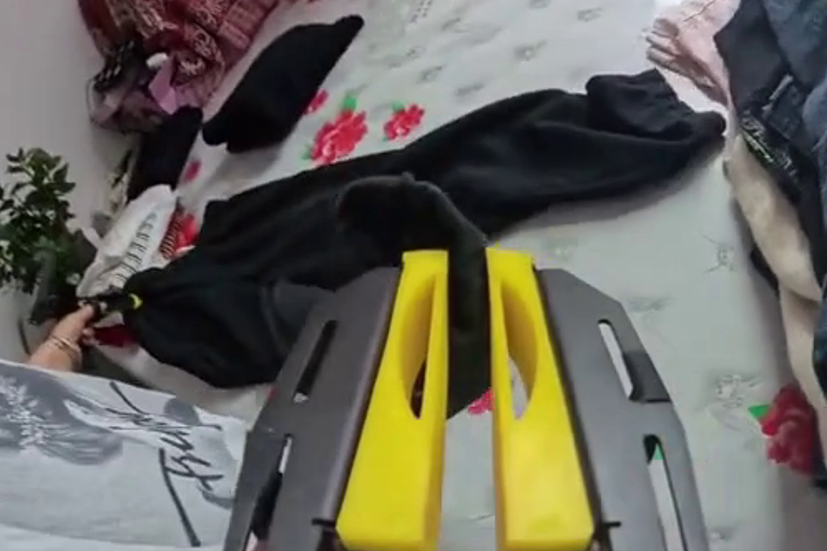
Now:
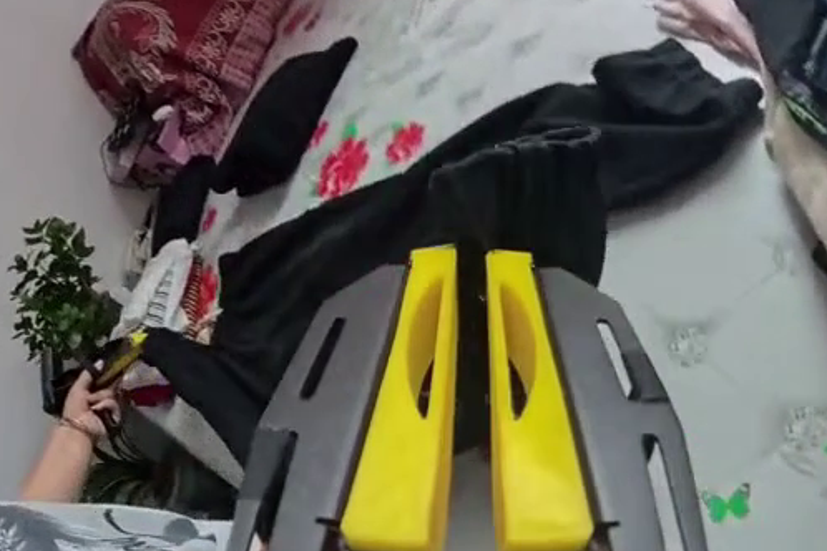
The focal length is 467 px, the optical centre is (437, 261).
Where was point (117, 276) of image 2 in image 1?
[87, 216]
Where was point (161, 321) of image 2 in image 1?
[140, 261]
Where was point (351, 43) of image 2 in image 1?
[357, 22]
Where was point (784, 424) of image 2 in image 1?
[715, 386]
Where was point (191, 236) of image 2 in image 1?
[174, 184]
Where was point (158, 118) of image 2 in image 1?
[152, 65]
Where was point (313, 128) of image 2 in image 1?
[311, 96]
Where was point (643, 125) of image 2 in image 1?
[622, 135]
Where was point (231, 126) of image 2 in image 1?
[225, 83]
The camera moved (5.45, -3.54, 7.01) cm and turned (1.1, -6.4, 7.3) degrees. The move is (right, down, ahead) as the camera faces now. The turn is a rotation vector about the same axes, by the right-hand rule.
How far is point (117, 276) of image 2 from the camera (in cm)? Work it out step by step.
Same point in image 1: (87, 216)
Lens distortion: too large to triangulate
Depth by eye ≈ 153.9 cm
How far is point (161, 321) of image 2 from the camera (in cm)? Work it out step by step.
Same point in image 1: (140, 261)
Lens distortion: too large to triangulate
Depth by eye ≈ 94.0 cm
